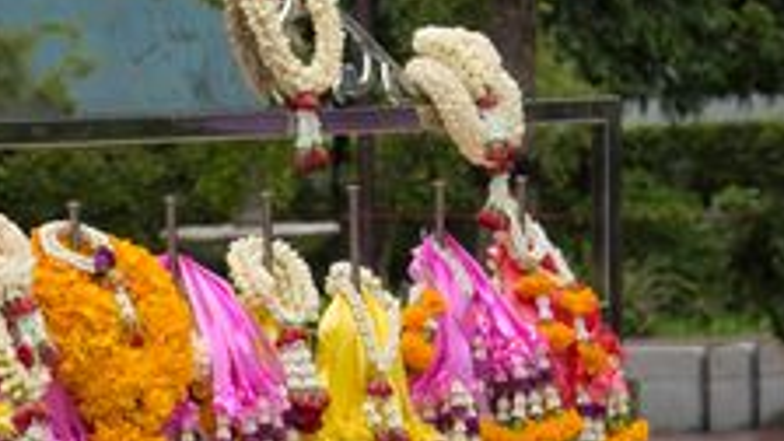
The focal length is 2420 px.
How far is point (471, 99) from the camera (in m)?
3.902
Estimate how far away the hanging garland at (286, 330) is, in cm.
358.0
